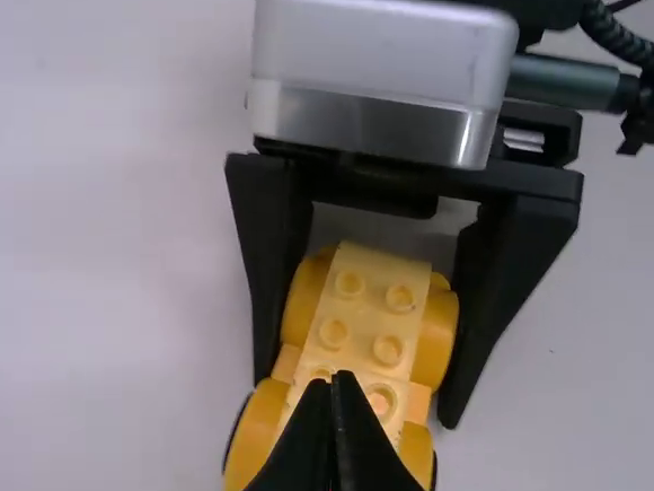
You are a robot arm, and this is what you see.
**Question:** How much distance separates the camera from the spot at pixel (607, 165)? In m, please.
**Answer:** About 0.220 metres

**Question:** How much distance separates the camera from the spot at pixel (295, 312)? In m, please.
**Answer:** About 0.140 metres

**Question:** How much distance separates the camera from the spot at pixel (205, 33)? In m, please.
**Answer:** About 0.265 metres

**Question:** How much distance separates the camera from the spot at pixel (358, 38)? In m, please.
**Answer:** About 0.086 metres

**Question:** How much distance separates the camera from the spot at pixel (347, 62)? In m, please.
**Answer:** About 0.087 metres

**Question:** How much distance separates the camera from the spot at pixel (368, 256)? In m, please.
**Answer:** About 0.144 metres

